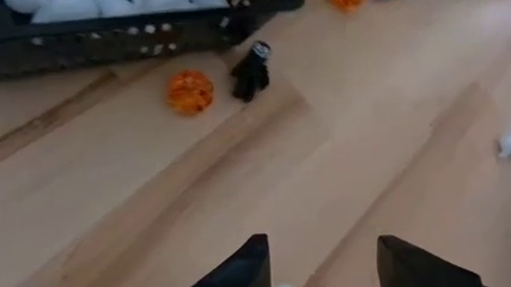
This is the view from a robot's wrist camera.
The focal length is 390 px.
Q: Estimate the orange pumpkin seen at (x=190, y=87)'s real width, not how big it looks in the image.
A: 0.9 inches
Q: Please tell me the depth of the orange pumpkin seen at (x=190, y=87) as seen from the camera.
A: 7.7 inches
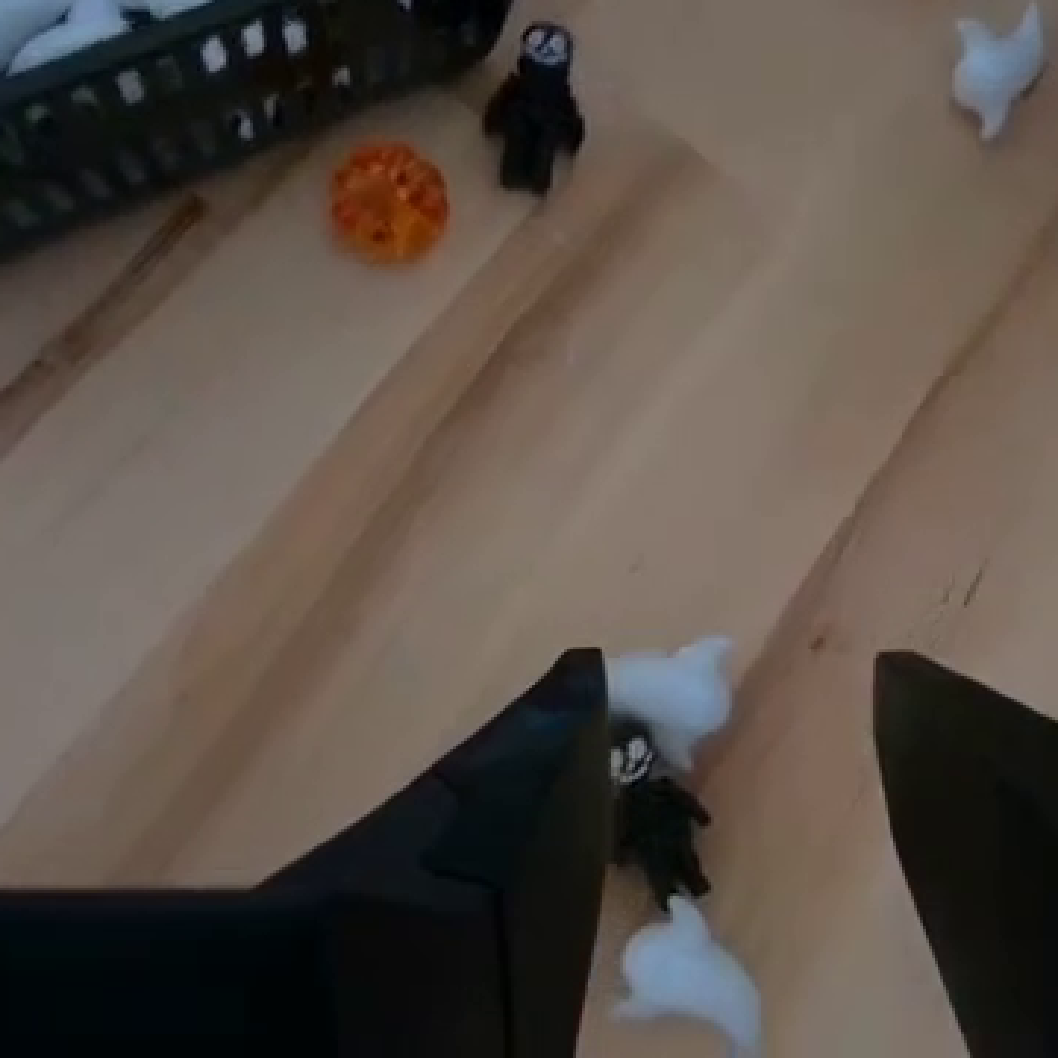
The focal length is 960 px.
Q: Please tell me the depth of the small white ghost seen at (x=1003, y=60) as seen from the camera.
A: 8.7 inches
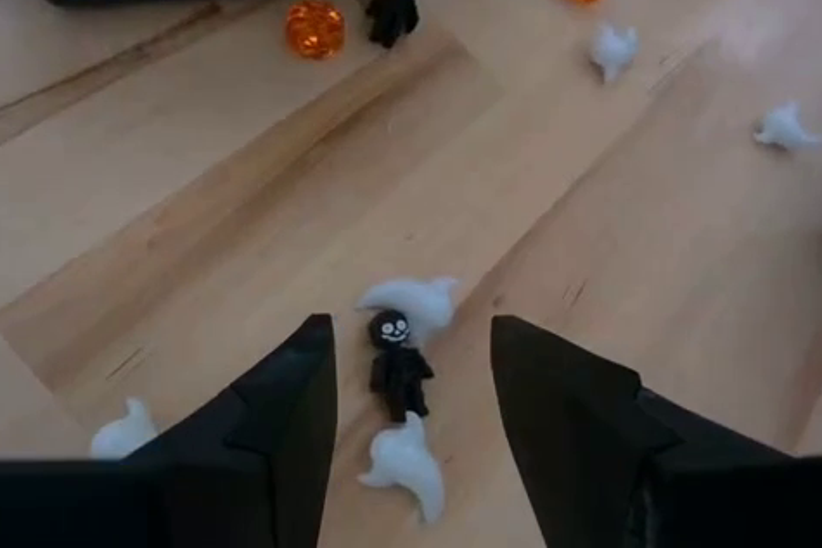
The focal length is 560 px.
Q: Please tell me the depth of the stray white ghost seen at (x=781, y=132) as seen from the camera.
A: 11.0 inches
